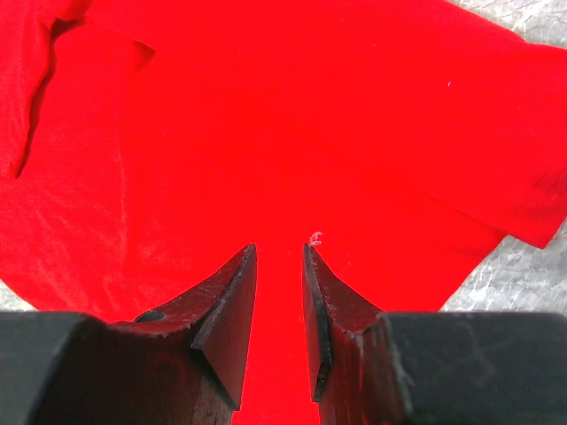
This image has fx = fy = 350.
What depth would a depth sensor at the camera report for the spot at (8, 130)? 28.9cm
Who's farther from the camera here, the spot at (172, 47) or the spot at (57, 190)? the spot at (57, 190)
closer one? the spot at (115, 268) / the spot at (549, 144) the spot at (549, 144)
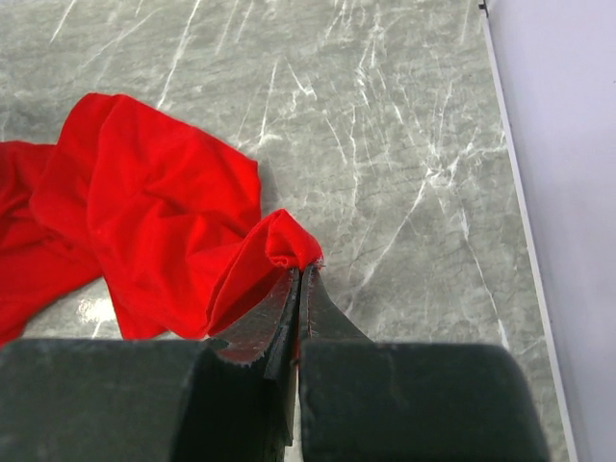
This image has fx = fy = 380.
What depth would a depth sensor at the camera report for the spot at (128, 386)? 3.2cm
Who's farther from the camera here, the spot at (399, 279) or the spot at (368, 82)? the spot at (368, 82)
